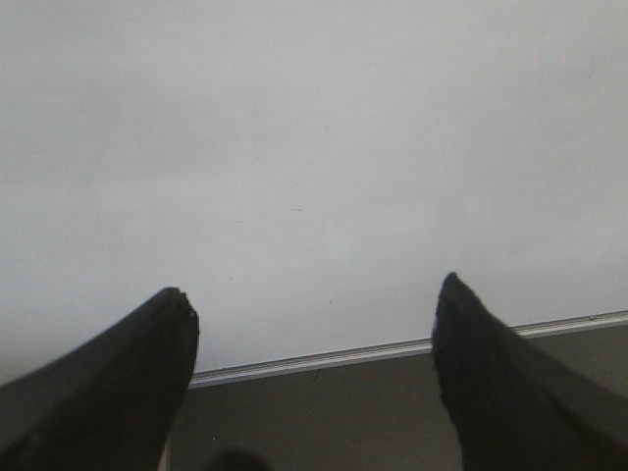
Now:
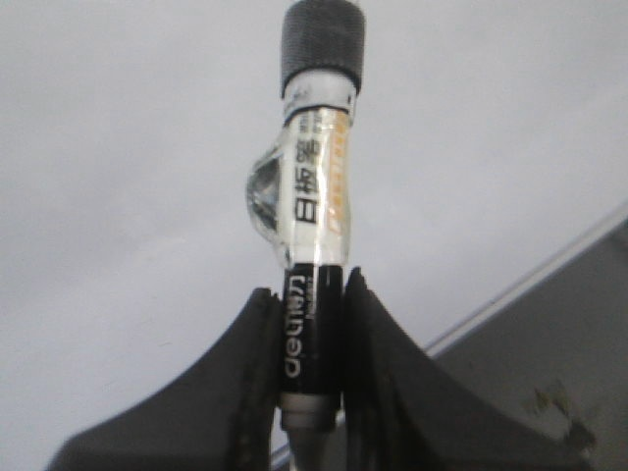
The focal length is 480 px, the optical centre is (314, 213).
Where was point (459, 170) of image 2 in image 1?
out of view
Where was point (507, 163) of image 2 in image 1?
out of view
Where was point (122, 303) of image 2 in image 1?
[290, 156]
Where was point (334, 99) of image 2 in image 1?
out of view
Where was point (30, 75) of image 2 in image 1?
out of view
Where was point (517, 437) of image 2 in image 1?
on the gripper
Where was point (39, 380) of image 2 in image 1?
[197, 190]
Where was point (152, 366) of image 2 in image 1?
[284, 225]
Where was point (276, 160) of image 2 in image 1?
out of view
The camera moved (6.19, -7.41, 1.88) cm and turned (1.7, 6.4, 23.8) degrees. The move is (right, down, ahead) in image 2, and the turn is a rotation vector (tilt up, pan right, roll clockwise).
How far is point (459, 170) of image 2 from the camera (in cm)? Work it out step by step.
Same point in image 1: out of view, so can't triangulate
Estimated depth ≈ 39.8 cm
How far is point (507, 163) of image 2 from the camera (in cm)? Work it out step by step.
Same point in image 1: out of view, so can't triangulate
Estimated depth ≈ 41.4 cm
